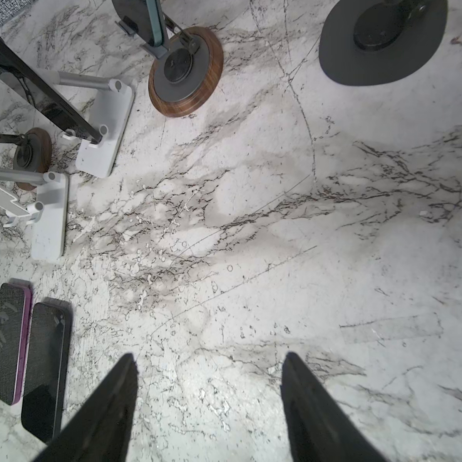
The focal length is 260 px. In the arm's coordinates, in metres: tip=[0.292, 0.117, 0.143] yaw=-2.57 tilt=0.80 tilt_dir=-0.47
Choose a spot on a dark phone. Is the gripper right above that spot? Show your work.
Dark phone: pixel (46, 349)
Where the gripper would land: (279, 318)
Gap right in the picture ≈ -0.284 m
Gap up in the picture ≈ -0.049 m
Picture right, in the arm's axes = (cos(yaw), sin(yaw)) = (cos(-2.57), sin(-2.57)) = (-0.841, -0.541)
Picture up, in the arm's axes = (-sin(yaw), cos(yaw)) = (0.541, -0.841)
Move = gap right × picture right + gap up × picture up = -0.284 × (-0.841, -0.541) + (-0.049) × (0.541, -0.841) = (0.212, 0.195) m
Goal = tip + move = (0.292, 0.117) + (0.212, 0.195) = (0.504, 0.312) m
Distance to move = √(0.212² + 0.195²) = 0.288 m
Lined up (within 0.02 m)? 0.288 ≥ 0.02, so no
